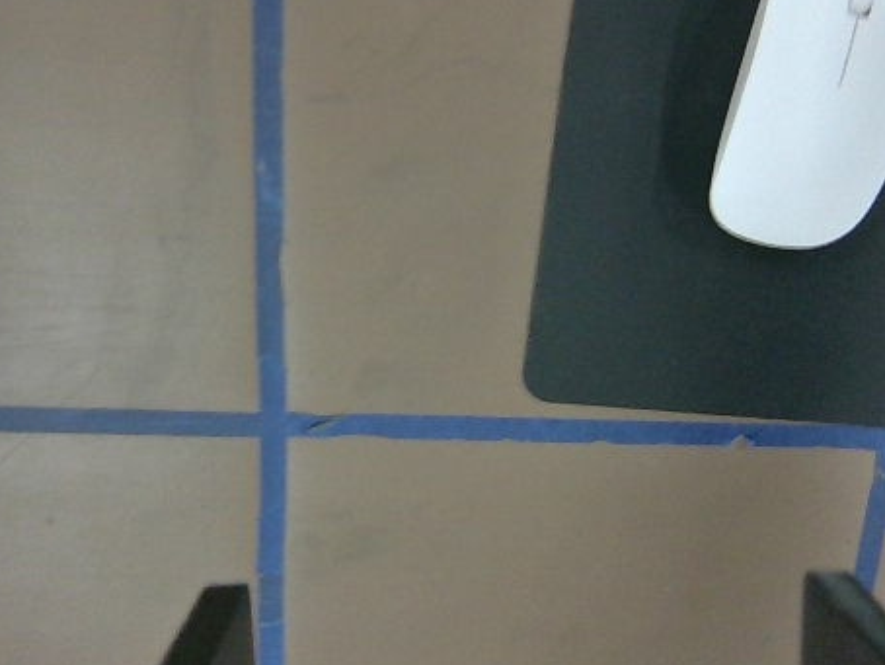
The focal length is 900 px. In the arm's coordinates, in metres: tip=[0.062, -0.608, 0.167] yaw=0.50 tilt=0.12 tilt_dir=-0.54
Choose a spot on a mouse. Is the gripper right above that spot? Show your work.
Mouse: pixel (837, 51)
Going straight down, the gripper lands at: (460, 340)
Gap right in the image ≈ 0.123 m
Gap up in the image ≈ 0.100 m
Image right, in the arm's axes = (cos(yaw), sin(yaw)) = (cos(0.50), sin(0.50)) = (0.878, 0.479)
Image up, in the arm's axes = (-sin(yaw), cos(yaw)) = (-0.479, 0.878)
Move = gap right * image right + gap up * image up = 0.123 * (0.878, 0.479) + 0.100 * (-0.479, 0.878) = (0.060, 0.147) m
Goal = tip + move = (0.062, -0.608) + (0.060, 0.147) = (0.122, -0.461) m
Distance to move = sqrt(0.060^2 + 0.147^2) = 0.159 m
Lined up (within 0.02 m)? 0.159 >= 0.02, so no
